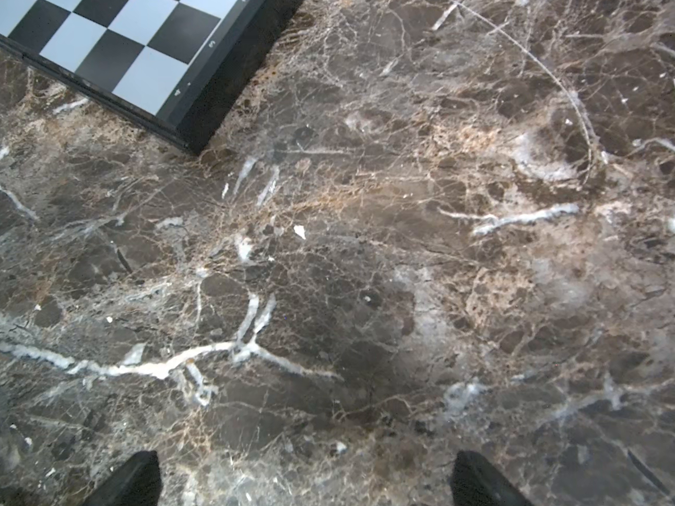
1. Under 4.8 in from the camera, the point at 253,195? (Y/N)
N.
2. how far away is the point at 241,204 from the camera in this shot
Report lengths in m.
0.191 m.
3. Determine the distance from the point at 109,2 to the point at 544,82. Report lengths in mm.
251 mm.
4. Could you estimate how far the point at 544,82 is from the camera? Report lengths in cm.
19.9 cm.
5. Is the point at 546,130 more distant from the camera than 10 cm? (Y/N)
Y.
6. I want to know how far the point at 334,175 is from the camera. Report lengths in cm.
19.2 cm.
